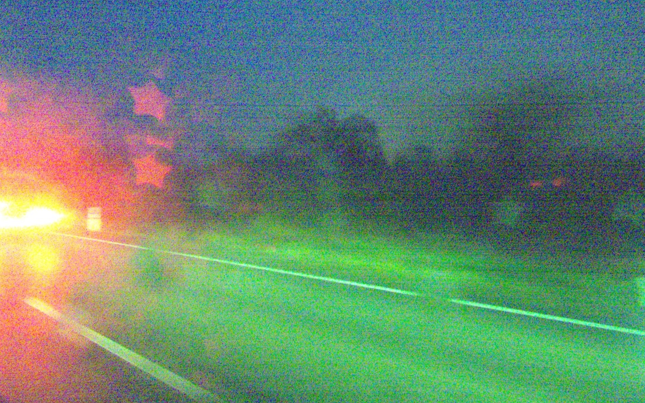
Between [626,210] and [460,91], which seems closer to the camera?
[626,210]

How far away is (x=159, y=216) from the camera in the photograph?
2039 centimetres

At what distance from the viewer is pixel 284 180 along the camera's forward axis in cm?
1363

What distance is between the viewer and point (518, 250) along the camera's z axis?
30.1 ft

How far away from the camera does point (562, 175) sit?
835cm

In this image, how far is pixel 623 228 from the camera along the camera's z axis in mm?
7626

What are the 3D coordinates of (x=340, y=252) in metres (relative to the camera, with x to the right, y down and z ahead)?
(0.49, 1.28, 11.80)

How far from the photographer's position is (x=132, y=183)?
21.6m

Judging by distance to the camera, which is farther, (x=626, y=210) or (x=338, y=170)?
(x=338, y=170)

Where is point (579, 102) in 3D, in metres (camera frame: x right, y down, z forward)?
(5.33, -2.00, 8.88)

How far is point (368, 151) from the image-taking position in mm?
12461

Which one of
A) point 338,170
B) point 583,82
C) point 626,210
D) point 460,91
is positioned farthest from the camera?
point 338,170

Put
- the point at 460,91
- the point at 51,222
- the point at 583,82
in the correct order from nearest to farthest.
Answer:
the point at 583,82 → the point at 460,91 → the point at 51,222

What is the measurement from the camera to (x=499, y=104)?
32.4ft

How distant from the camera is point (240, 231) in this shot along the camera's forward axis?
1566 centimetres

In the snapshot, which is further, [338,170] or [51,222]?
[51,222]

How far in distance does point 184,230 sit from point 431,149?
1016cm

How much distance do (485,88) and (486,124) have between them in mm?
817

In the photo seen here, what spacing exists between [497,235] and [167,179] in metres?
16.3

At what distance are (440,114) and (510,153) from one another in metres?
1.92

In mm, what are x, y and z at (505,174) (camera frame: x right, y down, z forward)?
(4140, -596, 9831)

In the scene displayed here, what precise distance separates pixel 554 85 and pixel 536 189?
2580 millimetres

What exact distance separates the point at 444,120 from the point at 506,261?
322 cm
